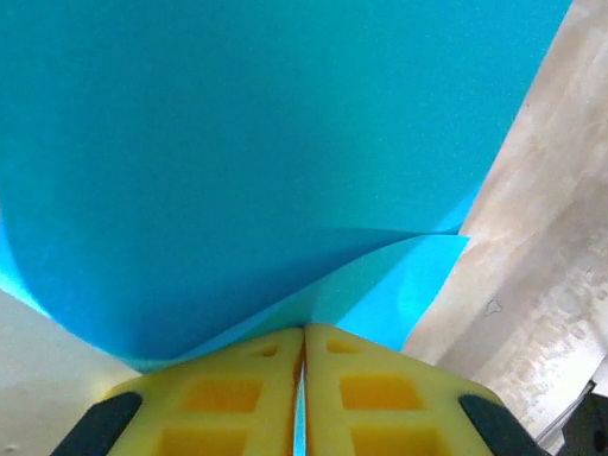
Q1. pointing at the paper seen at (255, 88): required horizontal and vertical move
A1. Left 0.2 in; up 2.2 in

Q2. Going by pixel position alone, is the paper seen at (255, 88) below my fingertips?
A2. No

